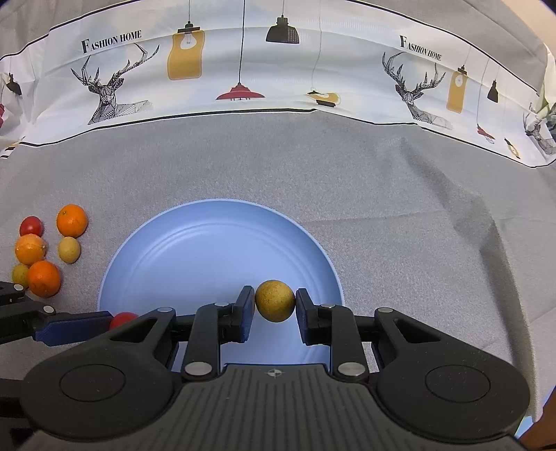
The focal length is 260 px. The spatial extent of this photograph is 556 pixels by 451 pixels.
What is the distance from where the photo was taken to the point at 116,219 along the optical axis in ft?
0.816

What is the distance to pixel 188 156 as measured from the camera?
30.7cm

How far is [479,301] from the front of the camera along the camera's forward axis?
0.231 m

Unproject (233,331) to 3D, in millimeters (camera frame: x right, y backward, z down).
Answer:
(-16, -93, 37)

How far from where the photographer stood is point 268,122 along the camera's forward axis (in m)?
0.356

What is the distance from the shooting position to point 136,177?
281 millimetres

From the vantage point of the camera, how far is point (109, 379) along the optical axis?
0.149 ft

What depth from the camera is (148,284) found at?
20.8 centimetres

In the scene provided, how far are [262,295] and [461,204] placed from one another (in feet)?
1.051

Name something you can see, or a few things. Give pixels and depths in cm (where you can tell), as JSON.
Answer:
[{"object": "small yellow-brown fruit", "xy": [275, 300], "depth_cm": 13.3}, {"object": "tomato", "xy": [122, 318]}, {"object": "printed white cloth", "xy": [243, 69], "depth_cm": 39.7}]

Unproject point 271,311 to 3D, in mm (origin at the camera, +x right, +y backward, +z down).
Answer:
(-2, -133, 42)

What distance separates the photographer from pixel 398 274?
0.804 feet

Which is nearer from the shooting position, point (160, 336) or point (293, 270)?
point (160, 336)

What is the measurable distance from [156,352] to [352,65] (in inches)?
21.03

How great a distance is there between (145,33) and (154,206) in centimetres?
35.8

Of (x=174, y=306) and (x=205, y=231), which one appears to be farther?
(x=205, y=231)

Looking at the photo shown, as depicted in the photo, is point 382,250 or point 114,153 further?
point 114,153

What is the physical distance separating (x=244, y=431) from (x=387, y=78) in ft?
1.943
